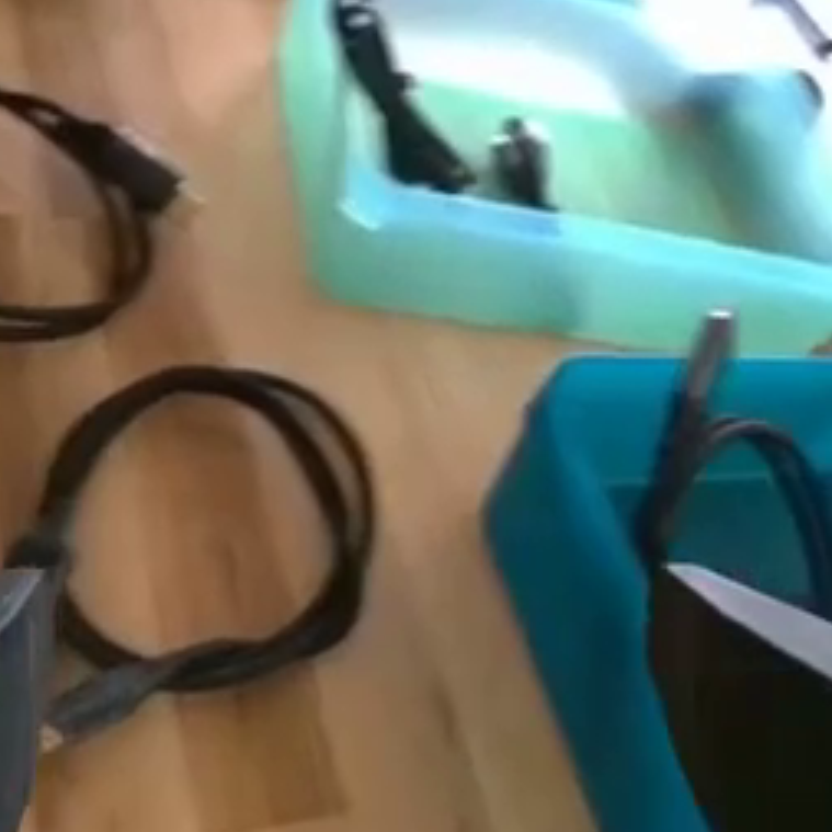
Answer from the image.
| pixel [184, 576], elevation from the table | 0.0 cm |
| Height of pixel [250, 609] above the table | 0.0 cm |
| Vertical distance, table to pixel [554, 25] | 3.8 cm |
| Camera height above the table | 28.3 cm |
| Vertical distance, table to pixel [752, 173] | 2.5 cm |
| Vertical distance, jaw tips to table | 19.3 cm |
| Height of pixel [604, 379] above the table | 6.2 cm |
